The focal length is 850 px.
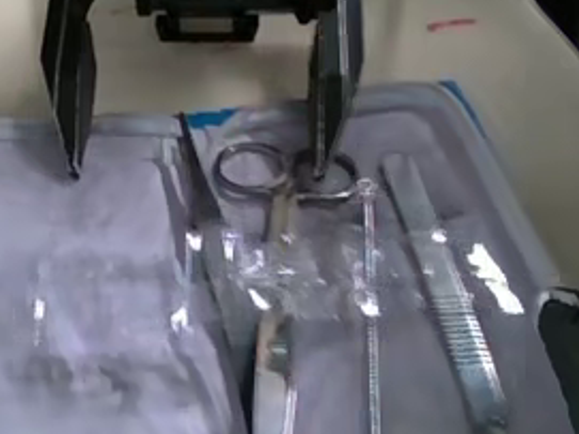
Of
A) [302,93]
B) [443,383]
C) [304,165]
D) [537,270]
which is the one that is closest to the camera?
[443,383]

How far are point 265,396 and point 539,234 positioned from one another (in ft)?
0.329

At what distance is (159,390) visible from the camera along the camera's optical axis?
0.200 meters

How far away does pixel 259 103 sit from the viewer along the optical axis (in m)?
0.289

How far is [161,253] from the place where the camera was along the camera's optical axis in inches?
9.15

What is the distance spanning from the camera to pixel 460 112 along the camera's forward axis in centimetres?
28.5

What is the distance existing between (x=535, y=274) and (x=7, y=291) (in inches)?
5.54

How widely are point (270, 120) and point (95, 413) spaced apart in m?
0.125

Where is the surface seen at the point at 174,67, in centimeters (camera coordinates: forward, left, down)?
(31.1, 4.3, -5.5)

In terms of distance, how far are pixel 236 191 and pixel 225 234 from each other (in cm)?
1.9

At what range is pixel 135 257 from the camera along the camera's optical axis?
0.754 ft

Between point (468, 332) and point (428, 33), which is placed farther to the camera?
point (428, 33)

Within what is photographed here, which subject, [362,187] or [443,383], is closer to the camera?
[443,383]

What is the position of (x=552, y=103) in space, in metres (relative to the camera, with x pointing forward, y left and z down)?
(0.301, -0.089, -0.038)

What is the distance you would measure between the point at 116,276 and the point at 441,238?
0.092m

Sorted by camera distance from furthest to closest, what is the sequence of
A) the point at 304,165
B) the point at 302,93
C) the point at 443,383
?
the point at 302,93, the point at 304,165, the point at 443,383

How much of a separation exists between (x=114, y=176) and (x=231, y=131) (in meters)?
0.045

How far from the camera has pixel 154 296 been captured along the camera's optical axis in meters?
0.221

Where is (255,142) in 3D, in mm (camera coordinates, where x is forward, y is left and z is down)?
(274, 11, -24)

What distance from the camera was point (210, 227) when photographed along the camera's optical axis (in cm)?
24.4

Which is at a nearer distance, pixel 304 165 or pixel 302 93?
pixel 304 165

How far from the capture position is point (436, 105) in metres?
0.291

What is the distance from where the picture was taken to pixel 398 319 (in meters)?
0.224
